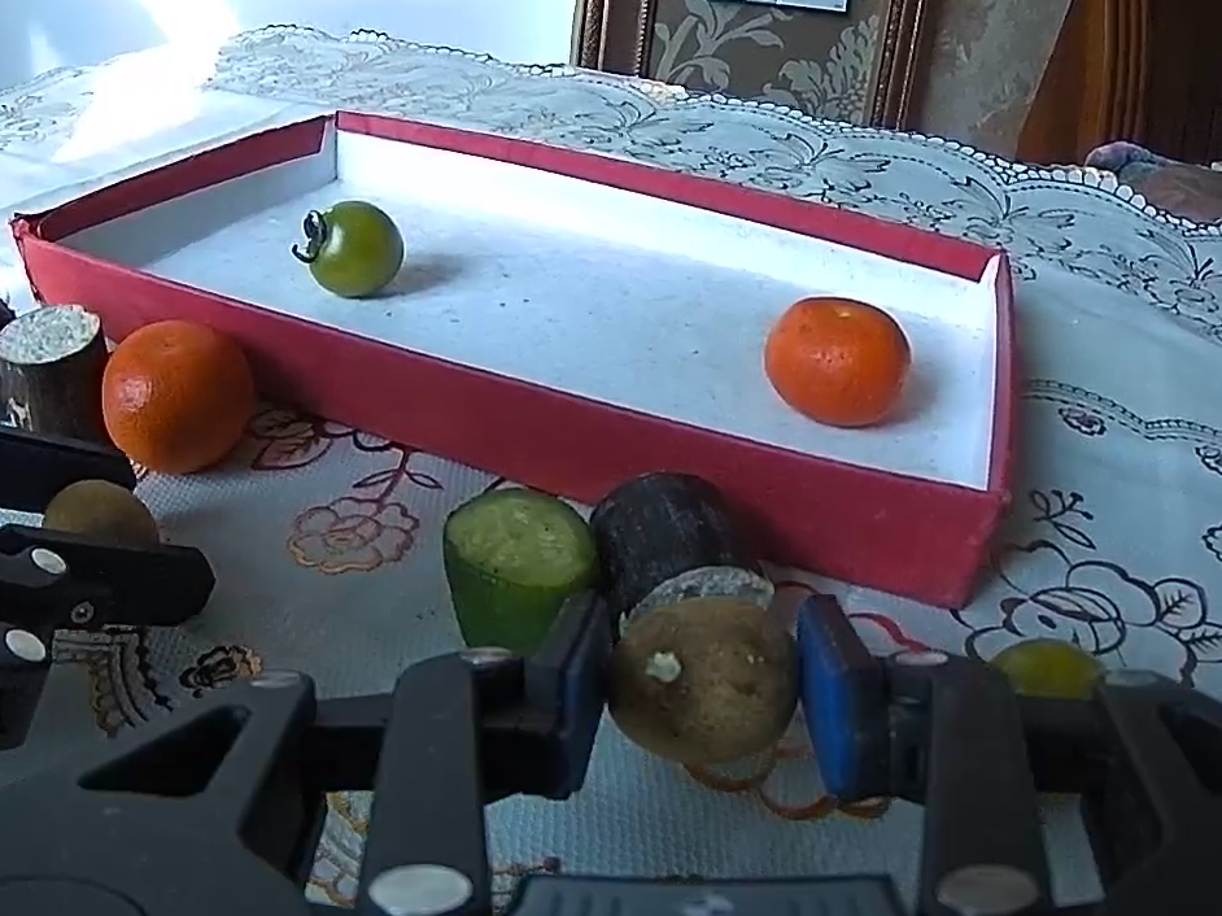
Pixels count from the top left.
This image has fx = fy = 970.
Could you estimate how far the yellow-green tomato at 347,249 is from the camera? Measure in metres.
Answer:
0.315 m
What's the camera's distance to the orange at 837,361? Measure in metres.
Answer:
0.280 m
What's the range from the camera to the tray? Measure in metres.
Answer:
0.331 m
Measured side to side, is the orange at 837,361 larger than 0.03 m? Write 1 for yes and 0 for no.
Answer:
1
